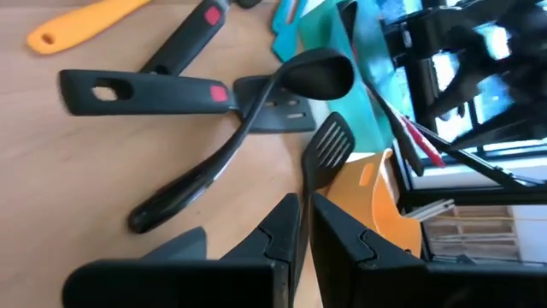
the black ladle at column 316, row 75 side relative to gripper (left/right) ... right
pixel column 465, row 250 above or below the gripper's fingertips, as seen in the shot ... below
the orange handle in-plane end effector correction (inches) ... left by 5.7, up by 2.9
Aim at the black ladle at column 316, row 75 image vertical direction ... up
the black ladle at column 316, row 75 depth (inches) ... 13.7
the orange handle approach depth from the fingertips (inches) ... 4.1
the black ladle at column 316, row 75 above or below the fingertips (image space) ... above
